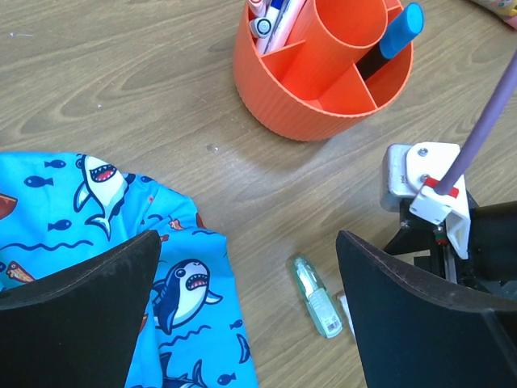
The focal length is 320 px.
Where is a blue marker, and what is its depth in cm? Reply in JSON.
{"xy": [402, 30], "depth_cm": 23.2}
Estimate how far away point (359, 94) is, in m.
0.262
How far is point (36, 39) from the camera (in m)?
0.284
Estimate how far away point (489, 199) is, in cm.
39.9
